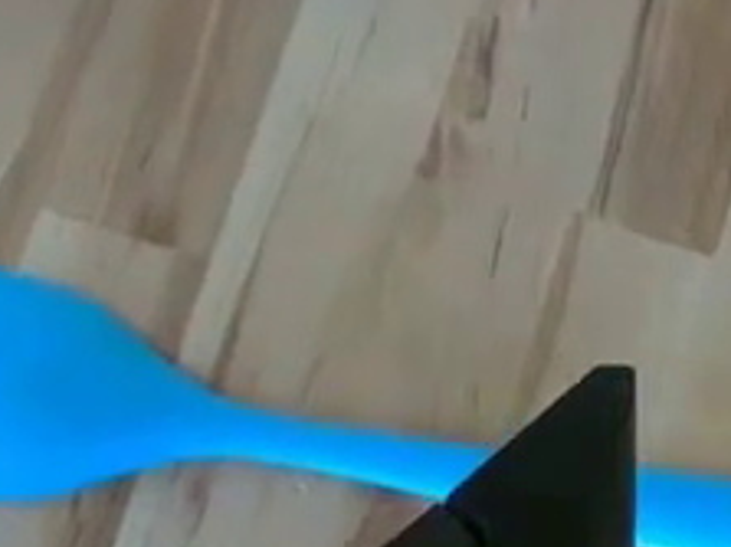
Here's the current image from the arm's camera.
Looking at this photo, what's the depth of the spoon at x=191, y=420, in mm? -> 289mm
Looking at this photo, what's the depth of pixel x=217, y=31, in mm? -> 303mm
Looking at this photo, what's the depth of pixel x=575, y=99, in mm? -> 300mm
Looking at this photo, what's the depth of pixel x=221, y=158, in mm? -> 301mm
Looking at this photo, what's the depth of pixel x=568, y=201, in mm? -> 298mm
